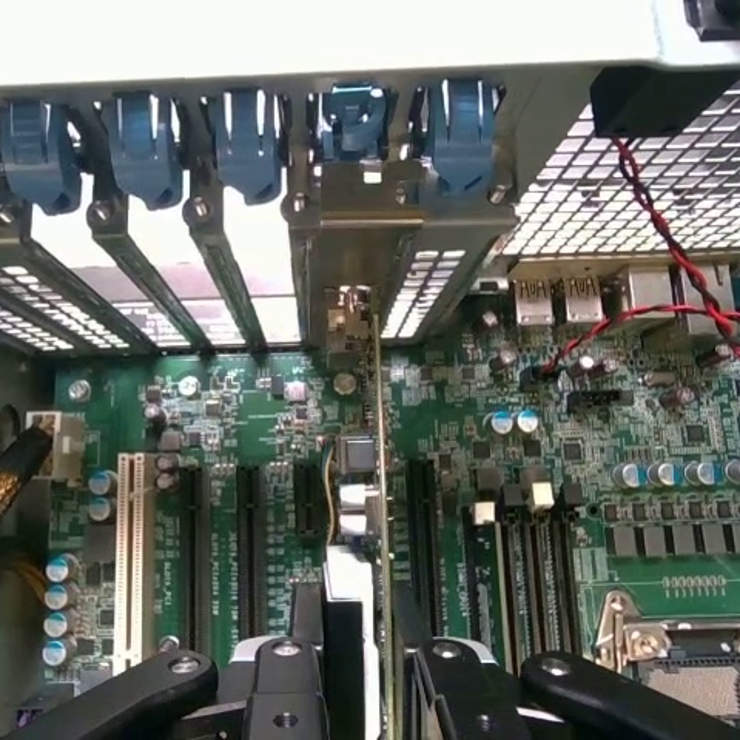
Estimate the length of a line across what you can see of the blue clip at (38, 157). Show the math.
Real span ≈ 1.3 cm
Opposite edges: (4, 162), (74, 153)
Apparent span = sqrt((74 - 4)^2 + (162 - 153)^2) = 71 px
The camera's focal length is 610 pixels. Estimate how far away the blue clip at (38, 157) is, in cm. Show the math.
Depth = focal length * real span / apparent span = 610 * 1.3 / 71 = 11.2 cm
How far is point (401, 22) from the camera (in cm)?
8.6
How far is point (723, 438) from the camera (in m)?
0.222
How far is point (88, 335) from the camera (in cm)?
20.3
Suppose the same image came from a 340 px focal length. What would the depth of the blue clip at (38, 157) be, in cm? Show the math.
Depth = focal length * real span / apparent span = 340 * 1.3 / 71 = 6.2 cm
